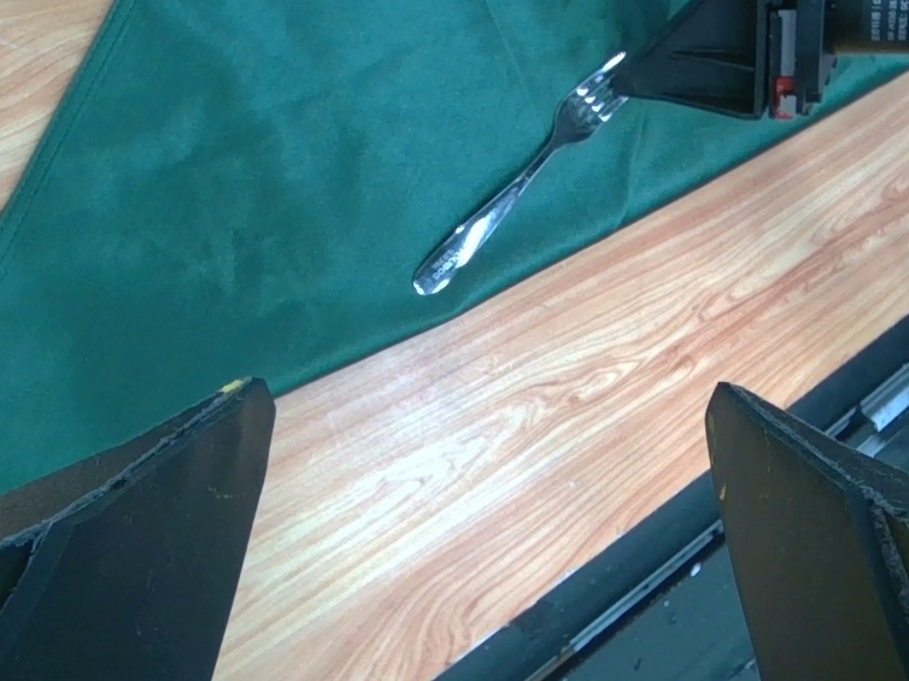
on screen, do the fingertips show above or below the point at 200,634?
The fingertips appear above the point at 200,634 in the photo.

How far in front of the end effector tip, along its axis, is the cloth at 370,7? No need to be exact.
25 cm.

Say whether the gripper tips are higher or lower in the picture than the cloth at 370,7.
The gripper tips are lower in the picture.

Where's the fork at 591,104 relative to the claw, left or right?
Looks like right.

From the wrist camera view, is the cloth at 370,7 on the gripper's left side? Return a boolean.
True

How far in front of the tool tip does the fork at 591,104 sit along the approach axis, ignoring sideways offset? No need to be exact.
Estimated 26 cm.

